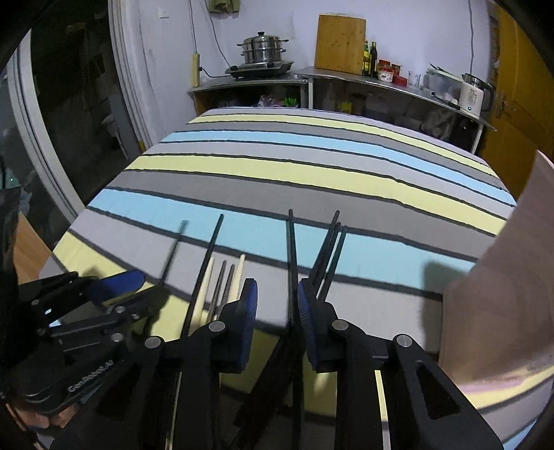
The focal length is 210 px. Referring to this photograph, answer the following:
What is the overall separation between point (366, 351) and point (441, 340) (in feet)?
0.375

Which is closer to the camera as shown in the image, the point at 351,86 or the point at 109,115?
the point at 351,86

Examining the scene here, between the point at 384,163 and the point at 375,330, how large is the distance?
0.773 feet

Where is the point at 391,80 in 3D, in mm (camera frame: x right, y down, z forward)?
(717, -933, 910)

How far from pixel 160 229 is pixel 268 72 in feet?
3.669

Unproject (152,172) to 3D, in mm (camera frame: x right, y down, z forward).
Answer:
(-198, -98, 296)

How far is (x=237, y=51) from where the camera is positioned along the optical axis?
3.714 feet

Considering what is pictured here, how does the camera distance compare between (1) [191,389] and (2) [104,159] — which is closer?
(1) [191,389]

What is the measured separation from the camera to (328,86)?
1077 millimetres

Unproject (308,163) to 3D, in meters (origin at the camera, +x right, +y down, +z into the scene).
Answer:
(0.045, -0.091, 0.270)

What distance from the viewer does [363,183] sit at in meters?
0.236

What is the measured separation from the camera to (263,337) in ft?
0.437

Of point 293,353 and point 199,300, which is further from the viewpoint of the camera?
point 199,300

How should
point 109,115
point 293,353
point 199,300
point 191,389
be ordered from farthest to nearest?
point 109,115 > point 199,300 > point 293,353 > point 191,389

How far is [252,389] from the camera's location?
0.108 m

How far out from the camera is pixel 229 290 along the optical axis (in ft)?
0.520

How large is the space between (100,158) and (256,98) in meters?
2.516

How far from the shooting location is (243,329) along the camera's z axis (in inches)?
3.20

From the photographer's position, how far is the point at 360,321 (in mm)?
133

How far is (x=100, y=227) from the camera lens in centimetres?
22.2

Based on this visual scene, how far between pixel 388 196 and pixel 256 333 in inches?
7.93

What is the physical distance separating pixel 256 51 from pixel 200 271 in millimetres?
1308

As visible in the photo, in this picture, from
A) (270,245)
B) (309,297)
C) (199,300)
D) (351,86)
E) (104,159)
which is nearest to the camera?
(309,297)
